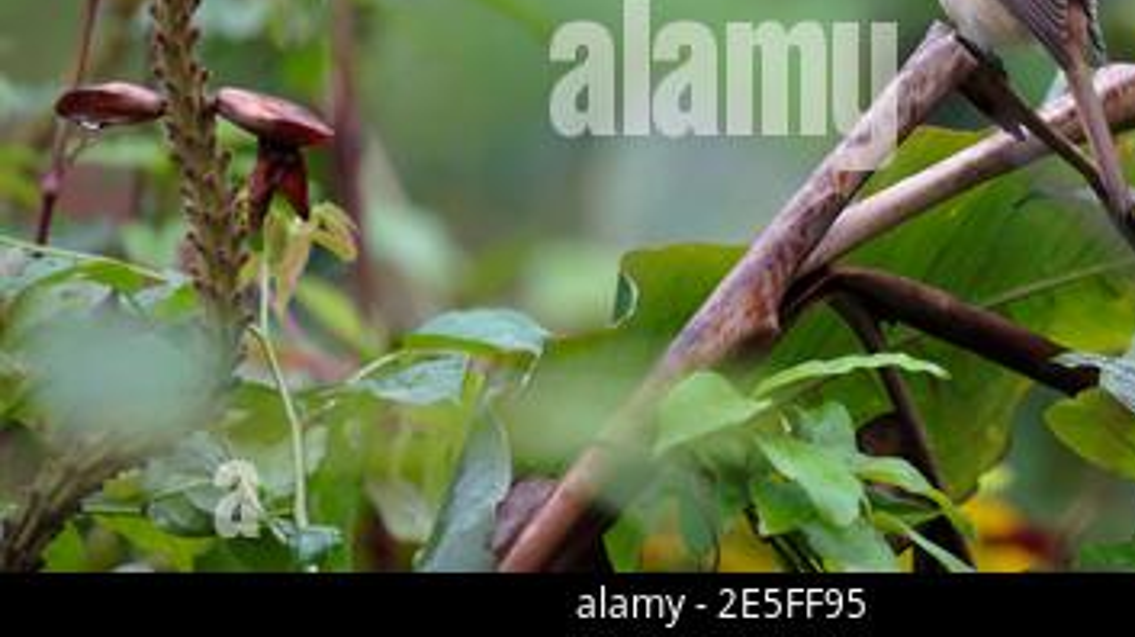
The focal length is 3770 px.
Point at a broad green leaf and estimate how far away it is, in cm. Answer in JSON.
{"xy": [995, 275], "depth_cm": 156.1}
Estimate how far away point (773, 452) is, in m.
1.338
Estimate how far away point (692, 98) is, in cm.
155.7
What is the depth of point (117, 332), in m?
1.390
